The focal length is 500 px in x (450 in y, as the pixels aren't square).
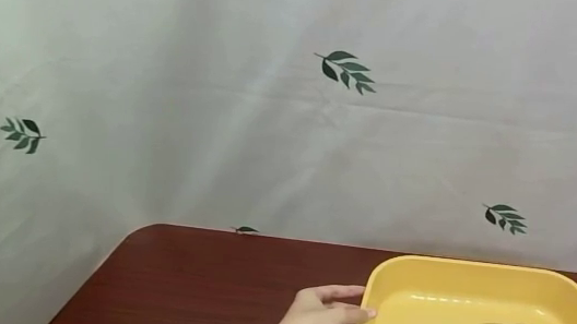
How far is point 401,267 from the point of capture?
1.858 ft

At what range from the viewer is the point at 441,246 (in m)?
0.637

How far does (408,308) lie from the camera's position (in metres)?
0.548

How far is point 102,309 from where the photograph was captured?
632 mm

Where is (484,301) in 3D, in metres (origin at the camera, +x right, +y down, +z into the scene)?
(0.226, 0.181, 0.545)

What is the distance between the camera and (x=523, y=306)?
1.742ft

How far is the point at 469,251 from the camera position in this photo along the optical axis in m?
0.627

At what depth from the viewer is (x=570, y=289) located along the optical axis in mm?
510

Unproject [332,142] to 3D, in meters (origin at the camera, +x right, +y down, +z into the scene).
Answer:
(0.052, -0.026, 0.591)

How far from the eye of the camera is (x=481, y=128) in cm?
52.9

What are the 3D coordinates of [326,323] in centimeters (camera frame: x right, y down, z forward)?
(3.3, 16.6, 45.8)

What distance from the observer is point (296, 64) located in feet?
1.782
